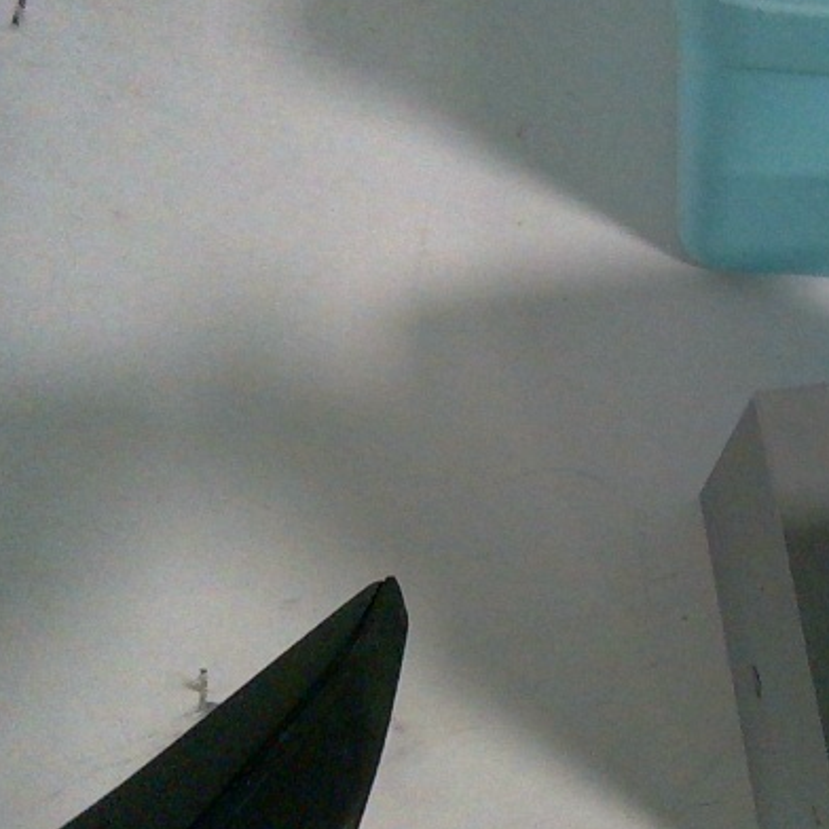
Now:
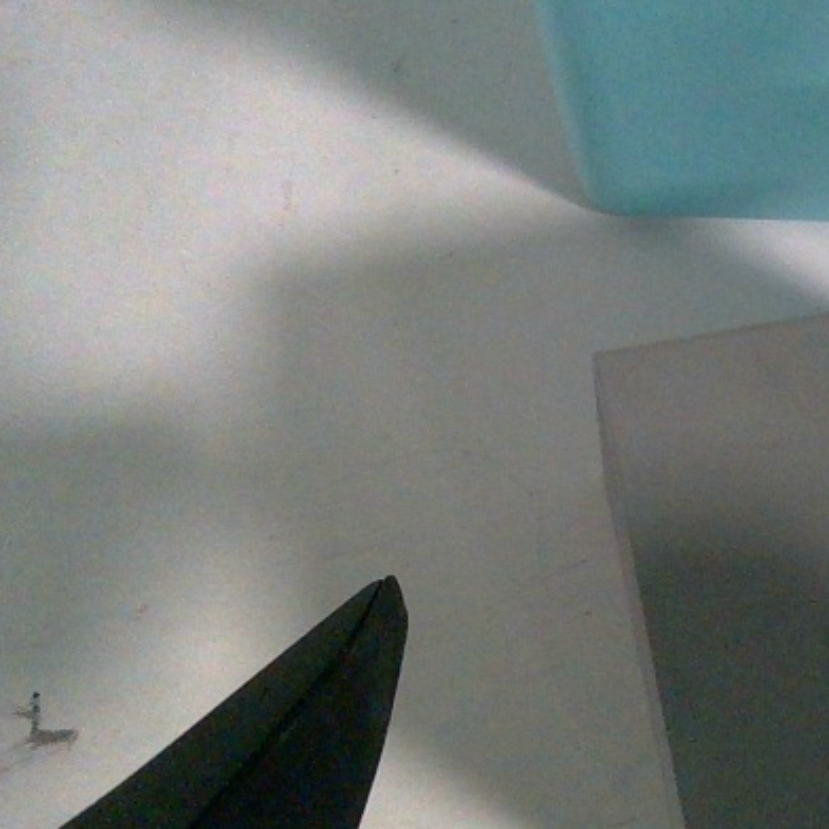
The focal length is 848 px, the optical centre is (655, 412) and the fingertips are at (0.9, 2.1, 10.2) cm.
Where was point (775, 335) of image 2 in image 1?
out of view
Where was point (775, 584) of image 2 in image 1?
out of view
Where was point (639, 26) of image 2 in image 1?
[772, 132]
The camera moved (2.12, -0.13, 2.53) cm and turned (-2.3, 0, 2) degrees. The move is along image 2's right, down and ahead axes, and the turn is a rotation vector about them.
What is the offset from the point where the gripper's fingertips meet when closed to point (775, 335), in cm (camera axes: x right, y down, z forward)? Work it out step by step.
Match in image 1: out of view, so can't triangulate
Estimated depth ≈ 9.8 cm
Right of the camera = (x - centre x) · depth / focal length = (775 - 655) · 9.8 / 848 = 1.4 cm
Down from the camera = (y - centre y) · depth / focal length = (335 - 412) · 9.8 / 848 = -0.9 cm
Offset = (right, down, depth) - fingertips = (1.4, -0.9, 9.8) - (0.9, 2.1, 10.2) = (0.5, -3.0, -0.4) cm
If I closed now, would that point be between the fingertips? no
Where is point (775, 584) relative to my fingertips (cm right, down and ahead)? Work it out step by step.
Match in image 1: out of view, so can't triangulate
Estimated depth ≈ 9.1 cm
Right of the camera = (x - centre x) · depth / focal length = (775 - 655) · 9.1 / 848 = 1.3 cm
Down from the camera = (y - centre y) · depth / focal length = (584 - 412) · 9.1 / 848 = 1.8 cm
Offset = (right, down, depth) - fingertips = (1.3, 1.8, 9.1) - (0.9, 2.1, 10.2) = (0.4, -0.3, -1.1) cm
If I closed now, would that point be between the fingertips? yes
